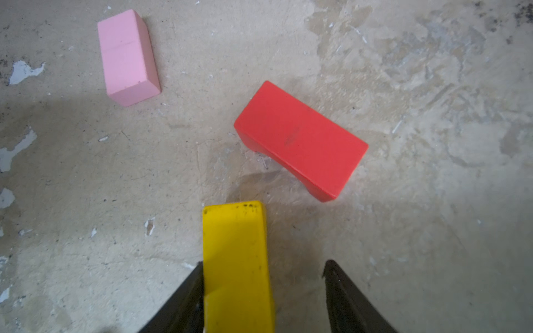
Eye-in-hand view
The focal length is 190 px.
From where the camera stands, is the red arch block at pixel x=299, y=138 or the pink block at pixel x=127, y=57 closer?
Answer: The red arch block
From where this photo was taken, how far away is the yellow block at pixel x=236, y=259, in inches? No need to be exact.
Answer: About 3 in
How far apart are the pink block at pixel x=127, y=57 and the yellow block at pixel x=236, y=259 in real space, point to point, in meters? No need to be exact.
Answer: About 0.14 m
